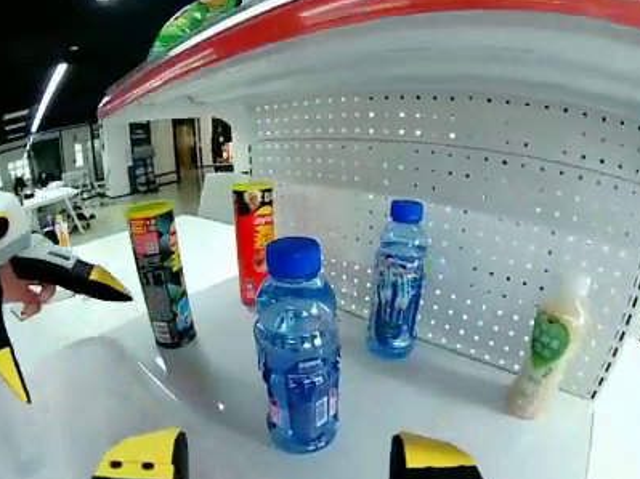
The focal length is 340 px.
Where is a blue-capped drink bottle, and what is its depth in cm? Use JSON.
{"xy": [299, 353], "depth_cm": 24.6}
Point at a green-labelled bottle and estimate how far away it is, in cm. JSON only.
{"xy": [546, 353], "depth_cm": 27.3}
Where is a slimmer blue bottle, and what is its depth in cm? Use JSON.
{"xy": [396, 281], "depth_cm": 38.9}
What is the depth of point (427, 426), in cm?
32.1
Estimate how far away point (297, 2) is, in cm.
14.1
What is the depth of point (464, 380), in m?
0.380
